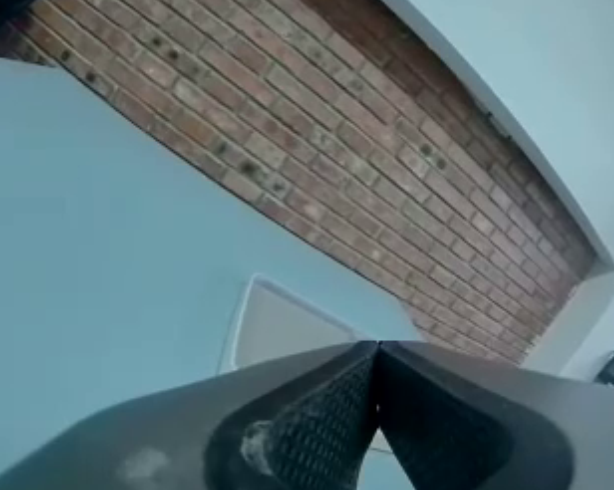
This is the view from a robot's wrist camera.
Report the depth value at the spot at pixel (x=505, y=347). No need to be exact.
It's about 121 centimetres away.
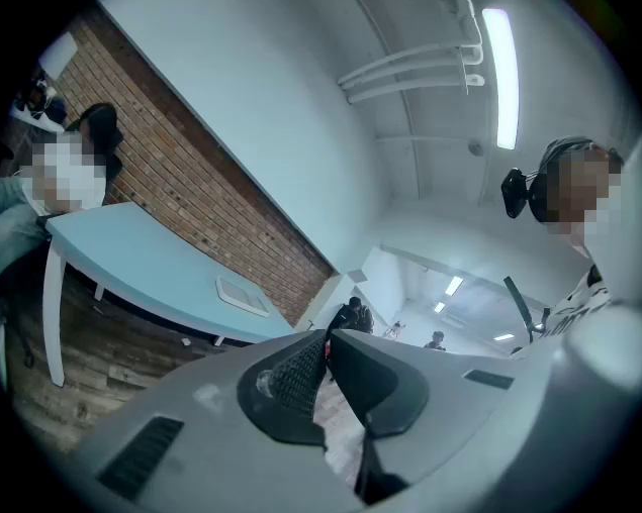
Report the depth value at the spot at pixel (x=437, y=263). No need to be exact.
It's about 162 centimetres away.
